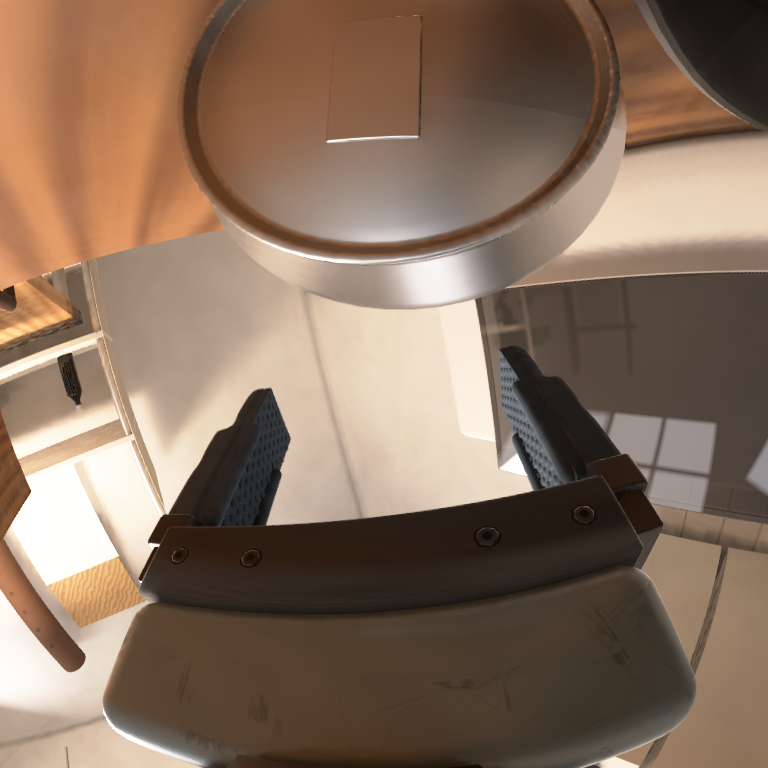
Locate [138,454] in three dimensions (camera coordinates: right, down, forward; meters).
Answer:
(-0.859, 0.247, 1.079)

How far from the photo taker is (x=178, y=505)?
0.091 meters

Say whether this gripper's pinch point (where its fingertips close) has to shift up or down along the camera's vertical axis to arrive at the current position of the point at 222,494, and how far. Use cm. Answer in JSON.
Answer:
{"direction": "down", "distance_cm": 2.6}

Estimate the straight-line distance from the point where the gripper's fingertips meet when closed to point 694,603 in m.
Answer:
0.895

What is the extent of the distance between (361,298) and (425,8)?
0.053 meters

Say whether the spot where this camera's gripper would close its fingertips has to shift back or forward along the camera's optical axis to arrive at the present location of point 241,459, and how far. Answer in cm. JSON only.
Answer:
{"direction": "back", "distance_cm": 4.3}

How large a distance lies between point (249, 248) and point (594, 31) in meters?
0.072

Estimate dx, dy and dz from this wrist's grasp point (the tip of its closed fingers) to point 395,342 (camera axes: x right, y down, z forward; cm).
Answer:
(4.9, -18.8, 146.6)

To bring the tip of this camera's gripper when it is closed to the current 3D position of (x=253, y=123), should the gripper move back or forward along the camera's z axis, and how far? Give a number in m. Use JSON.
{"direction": "back", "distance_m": 0.106}

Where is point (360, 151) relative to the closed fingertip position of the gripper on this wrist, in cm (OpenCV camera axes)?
(-0.5, -3.9, -10.7)

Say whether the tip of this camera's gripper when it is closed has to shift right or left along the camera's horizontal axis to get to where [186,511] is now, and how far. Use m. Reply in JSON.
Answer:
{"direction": "left", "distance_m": 0.056}

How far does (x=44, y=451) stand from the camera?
3.622 feet

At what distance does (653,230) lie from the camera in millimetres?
202

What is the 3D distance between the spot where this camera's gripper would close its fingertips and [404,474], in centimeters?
181.2

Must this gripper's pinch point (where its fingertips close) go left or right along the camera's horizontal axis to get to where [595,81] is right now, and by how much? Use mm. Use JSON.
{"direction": "right", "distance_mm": 31}

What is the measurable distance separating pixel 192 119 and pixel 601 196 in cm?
7.3

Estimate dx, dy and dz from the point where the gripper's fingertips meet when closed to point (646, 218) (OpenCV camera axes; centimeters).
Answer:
(19.0, -12.6, 4.9)

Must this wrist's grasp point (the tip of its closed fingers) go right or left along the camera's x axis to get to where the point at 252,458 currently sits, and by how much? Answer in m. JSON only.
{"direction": "left", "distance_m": 0.047}

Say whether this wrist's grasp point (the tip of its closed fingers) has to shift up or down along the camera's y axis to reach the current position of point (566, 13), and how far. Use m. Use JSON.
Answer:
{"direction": "up", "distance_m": 0.065}

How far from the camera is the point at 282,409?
2072 millimetres
